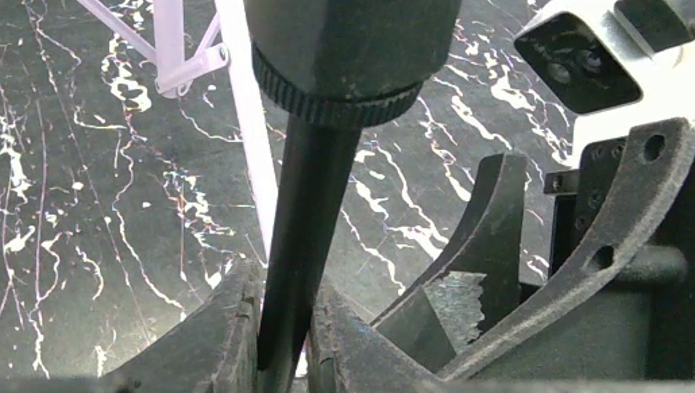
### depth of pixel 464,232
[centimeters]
around 23.0cm

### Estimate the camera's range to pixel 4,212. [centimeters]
around 35.3cm

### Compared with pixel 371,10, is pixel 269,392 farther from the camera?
yes

